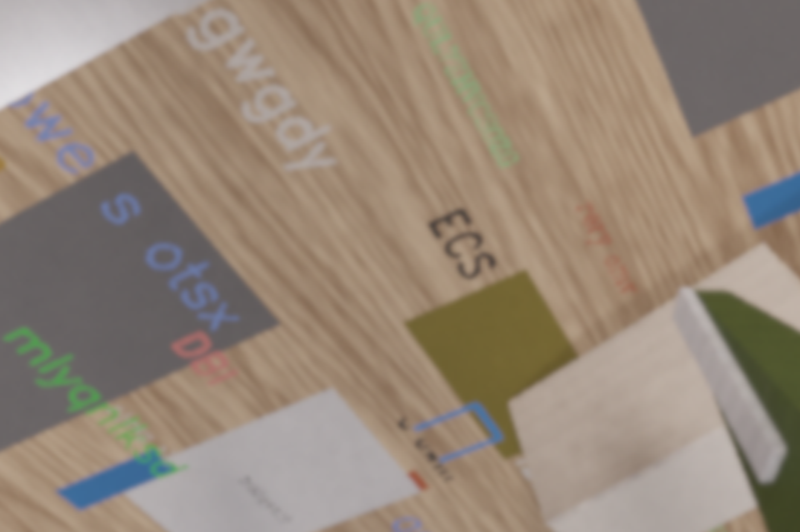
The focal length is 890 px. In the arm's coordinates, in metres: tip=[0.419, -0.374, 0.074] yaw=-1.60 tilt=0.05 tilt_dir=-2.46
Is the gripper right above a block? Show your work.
Block: pixel (653, 428)
Spot straight below the gripper: (271, 23)
Error right in the picture: about 0.090 m
Error up in the picture: about -0.092 m
Picture right, in the arm's axes = (cos(yaw), sin(yaw)) = (cos(-1.60), sin(-1.60)) = (-0.029, -1.000)
Picture up, in the arm's axes = (-sin(yaw), cos(yaw)) = (1.000, -0.029)
Move = error right * picture right + error up * picture up = 0.090 * (-0.029, -1.000) + (-0.092) * (1.000, -0.029) = (-0.095, -0.087) m
New position = tip + move = (0.419, -0.374) + (-0.095, -0.087) = (0.324, -0.461) m
Length of the move = sqrt((-0.095)^2 + (-0.087)^2) = 0.129 m
Lined up (within 0.02 m)? 0.129 >= 0.02, so no
